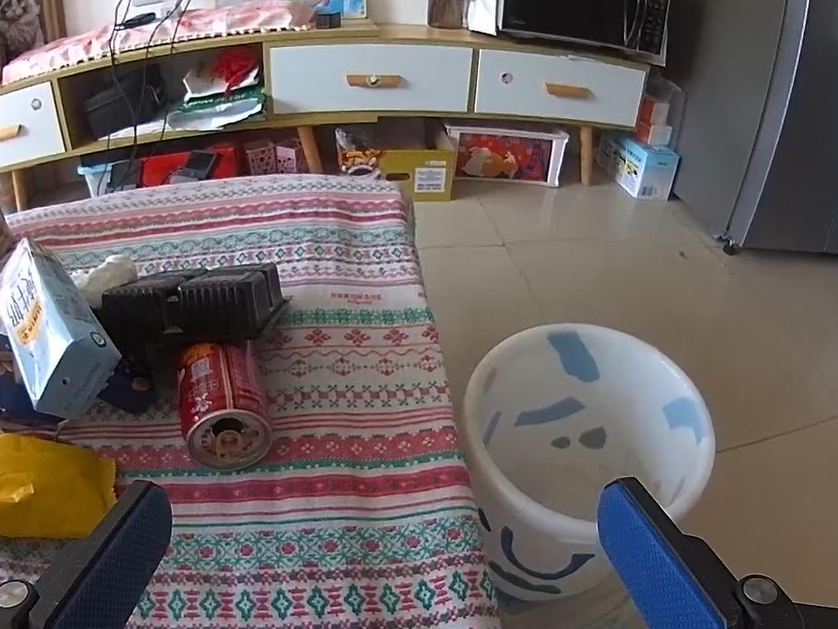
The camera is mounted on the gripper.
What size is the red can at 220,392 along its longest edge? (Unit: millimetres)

Roughly 70 millimetres.

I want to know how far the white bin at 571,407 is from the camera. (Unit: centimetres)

Roughly 43.8 centimetres from the viewpoint.

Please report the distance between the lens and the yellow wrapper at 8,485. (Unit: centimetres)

About 20.3 centimetres.

